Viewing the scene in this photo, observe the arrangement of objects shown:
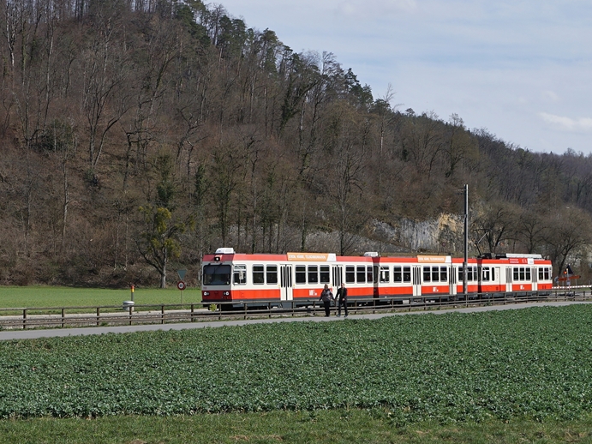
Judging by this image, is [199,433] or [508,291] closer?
[199,433]

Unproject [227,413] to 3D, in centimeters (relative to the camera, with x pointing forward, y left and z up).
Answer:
(1619, 131, -365)

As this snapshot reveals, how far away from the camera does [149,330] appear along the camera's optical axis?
33.8m

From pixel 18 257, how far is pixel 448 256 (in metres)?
38.4

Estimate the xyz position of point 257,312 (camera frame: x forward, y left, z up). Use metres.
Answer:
(43.22, 1.97, -4.60)

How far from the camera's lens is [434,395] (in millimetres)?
17749

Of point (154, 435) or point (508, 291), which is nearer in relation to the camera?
point (154, 435)

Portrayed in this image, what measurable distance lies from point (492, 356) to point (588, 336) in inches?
345

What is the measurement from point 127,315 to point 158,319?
2.28 metres

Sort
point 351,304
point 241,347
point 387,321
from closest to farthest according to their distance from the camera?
point 241,347 < point 387,321 < point 351,304

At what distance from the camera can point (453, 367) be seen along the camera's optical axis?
2242 centimetres

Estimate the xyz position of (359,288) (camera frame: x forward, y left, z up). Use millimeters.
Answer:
(53052, -3950, -4146)

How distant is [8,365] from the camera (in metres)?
22.2

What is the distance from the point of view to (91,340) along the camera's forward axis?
29.2 meters

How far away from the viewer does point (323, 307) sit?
1888 inches

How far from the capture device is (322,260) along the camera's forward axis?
165ft

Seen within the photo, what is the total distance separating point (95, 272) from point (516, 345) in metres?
56.3

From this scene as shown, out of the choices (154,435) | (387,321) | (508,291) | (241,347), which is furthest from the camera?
(508,291)

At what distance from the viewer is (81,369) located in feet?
70.9

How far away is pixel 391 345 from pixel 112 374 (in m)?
10.8

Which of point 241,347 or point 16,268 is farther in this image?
point 16,268

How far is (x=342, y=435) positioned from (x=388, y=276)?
4188 cm

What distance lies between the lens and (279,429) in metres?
14.6
